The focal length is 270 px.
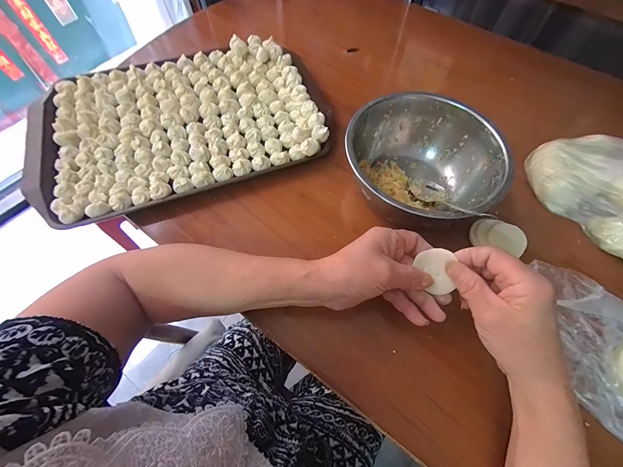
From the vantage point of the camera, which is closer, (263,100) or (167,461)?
(167,461)

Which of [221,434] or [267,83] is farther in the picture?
[267,83]

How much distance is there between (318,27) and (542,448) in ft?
2.585

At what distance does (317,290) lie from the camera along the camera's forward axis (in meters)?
0.254

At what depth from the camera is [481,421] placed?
0.854 ft

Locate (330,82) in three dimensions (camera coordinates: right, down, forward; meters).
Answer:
(0.041, -0.331, 0.600)

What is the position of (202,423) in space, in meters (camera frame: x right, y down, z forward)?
(-0.098, 0.171, 0.247)

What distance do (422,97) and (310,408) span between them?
55.0 centimetres

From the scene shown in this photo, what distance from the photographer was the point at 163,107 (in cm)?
42.2

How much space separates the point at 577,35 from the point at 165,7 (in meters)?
1.385

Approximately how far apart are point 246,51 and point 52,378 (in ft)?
1.707

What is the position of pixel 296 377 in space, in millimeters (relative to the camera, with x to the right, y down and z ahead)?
(-42, 408, 777)

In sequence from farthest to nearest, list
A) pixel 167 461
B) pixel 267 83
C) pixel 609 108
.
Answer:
1. pixel 609 108
2. pixel 267 83
3. pixel 167 461

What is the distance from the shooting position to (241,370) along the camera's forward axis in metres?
0.510

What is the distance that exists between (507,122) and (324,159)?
0.790m

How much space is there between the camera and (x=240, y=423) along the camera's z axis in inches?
10.71

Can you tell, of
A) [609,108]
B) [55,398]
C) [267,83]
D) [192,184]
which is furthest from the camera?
[609,108]

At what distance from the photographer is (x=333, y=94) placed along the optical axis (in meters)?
0.620

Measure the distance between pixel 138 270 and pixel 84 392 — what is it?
0.105 meters

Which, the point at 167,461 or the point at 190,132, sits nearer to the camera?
the point at 167,461

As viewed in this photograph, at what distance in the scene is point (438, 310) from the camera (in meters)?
0.272

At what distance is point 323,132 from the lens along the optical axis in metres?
0.386

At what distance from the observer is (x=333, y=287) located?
0.250 metres
